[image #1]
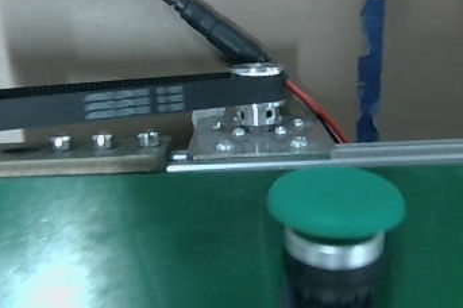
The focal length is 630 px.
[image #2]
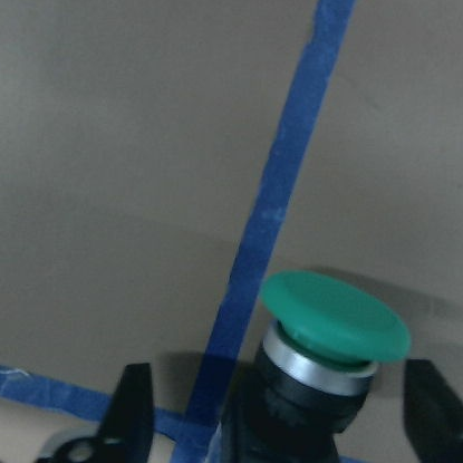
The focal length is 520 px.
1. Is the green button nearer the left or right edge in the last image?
right
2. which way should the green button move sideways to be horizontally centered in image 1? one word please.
left
